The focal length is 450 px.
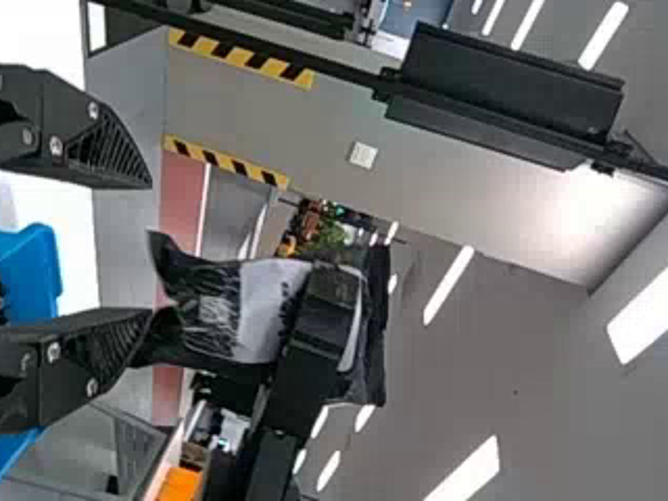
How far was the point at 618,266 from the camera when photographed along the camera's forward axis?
259.3 cm

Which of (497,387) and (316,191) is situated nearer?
(316,191)

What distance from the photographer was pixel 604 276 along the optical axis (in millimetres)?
2657

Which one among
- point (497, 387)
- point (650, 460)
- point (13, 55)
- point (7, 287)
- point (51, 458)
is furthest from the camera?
point (497, 387)

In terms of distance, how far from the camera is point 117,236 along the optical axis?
2483mm

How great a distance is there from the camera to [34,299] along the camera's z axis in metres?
0.494

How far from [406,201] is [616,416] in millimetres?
1440

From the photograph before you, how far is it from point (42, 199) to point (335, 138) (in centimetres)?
202.8

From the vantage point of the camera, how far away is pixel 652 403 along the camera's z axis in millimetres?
2045

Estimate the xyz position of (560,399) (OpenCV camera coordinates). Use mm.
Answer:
(1251, 833, 2620)

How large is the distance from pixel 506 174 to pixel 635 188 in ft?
1.988

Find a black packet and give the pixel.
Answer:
(243, 307)

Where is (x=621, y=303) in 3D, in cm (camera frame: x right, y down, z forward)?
(148.0, 27.7, 246.7)

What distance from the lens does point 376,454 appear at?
516.3cm

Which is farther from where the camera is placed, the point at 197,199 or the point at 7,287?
the point at 197,199

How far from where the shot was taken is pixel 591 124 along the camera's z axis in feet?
5.095

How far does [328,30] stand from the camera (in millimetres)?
2183

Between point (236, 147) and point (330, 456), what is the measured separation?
4256 mm
